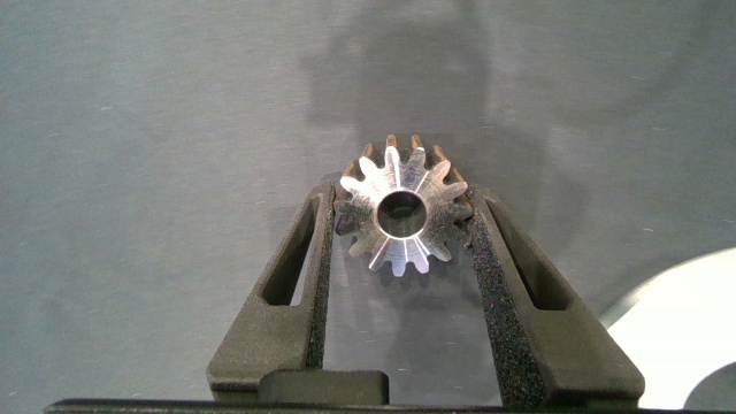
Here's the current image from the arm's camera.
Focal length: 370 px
depth reading for the point at (x=70, y=193) - 146 mm.
more remote of the point at (x=488, y=251) and the point at (x=114, y=86) - The point at (x=114, y=86).
camera range to the point at (x=201, y=154) - 138 mm.
camera-to-point at (x=680, y=240) distance - 138 mm.
